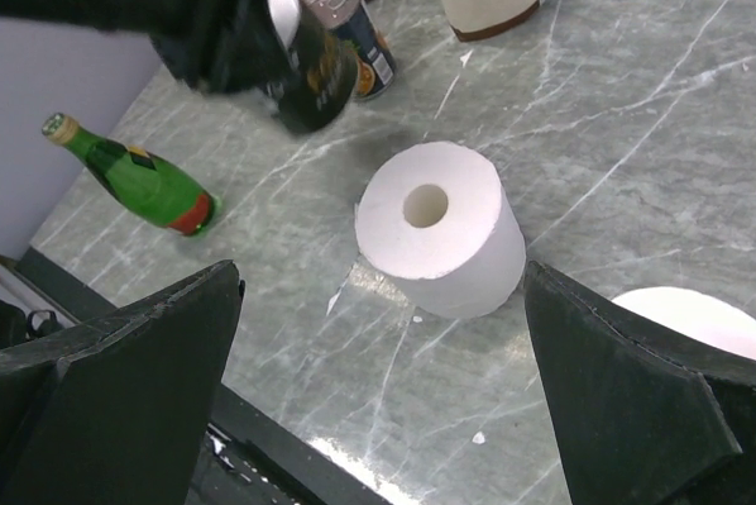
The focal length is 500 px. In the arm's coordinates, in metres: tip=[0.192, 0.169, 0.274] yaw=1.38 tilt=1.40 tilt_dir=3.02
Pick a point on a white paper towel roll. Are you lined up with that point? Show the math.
White paper towel roll: at (436, 228)
Spot straight below the gripper: (529, 404)
Gap right in the picture ≈ -0.035 m
Gap up in the picture ≈ 0.104 m
Picture right, in the arm's axes = (cos(yaw), sin(yaw)) = (cos(1.38), sin(1.38)) = (0.190, 0.982)
Picture up, in the arm's axes = (-sin(yaw), cos(yaw)) = (-0.982, 0.190)
Move = gap right × picture right + gap up × picture up = -0.035 × (0.190, 0.982) + 0.104 × (-0.982, 0.190) = (-0.109, -0.015) m
Target = tip + move = (0.192, 0.169) + (-0.109, -0.015) = (0.083, 0.154) m
Distance to move = √((-0.109)² + (-0.015)²) = 0.110 m
Lined up (within 0.02 m)? 0.110 ≥ 0.02, so no
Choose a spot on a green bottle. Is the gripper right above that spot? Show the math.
Green bottle: at (148, 184)
Spot straight below the gripper: (529, 404)
Gap right in the picture ≈ -0.342 m
Gap up in the picture ≈ 0.213 m
Picture right, in the arm's axes = (cos(yaw), sin(yaw)) = (cos(1.38), sin(1.38)) = (0.190, 0.982)
Picture up, in the arm's axes = (-sin(yaw), cos(yaw)) = (-0.982, 0.190)
Move = gap right × picture right + gap up × picture up = -0.342 × (0.190, 0.982) + 0.213 × (-0.982, 0.190) = (-0.274, -0.295) m
Target = tip + move = (0.192, 0.169) + (-0.274, -0.295) = (-0.082, -0.126) m
Distance to move = √((-0.274)² + (-0.295)²) = 0.403 m
Lined up (within 0.02 m)? 0.403 ≥ 0.02, so no
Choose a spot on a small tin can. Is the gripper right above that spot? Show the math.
Small tin can: at (339, 5)
Spot straight below the gripper: (529, 404)
Gap right in the picture ≈ -0.126 m
Gap up in the picture ≈ 0.368 m
Picture right, in the arm's axes = (cos(yaw), sin(yaw)) = (cos(1.38), sin(1.38)) = (0.190, 0.982)
Picture up, in the arm's axes = (-sin(yaw), cos(yaw)) = (-0.982, 0.190)
Move = gap right × picture right + gap up × picture up = -0.126 × (0.190, 0.982) + 0.368 × (-0.982, 0.190) = (-0.385, -0.054) m
Target = tip + move = (0.192, 0.169) + (-0.385, -0.054) = (-0.193, 0.115) m
Distance to move = √((-0.385)² + (-0.054)²) = 0.389 m
Lined up (within 0.02 m)? 0.389 ≥ 0.02, so no
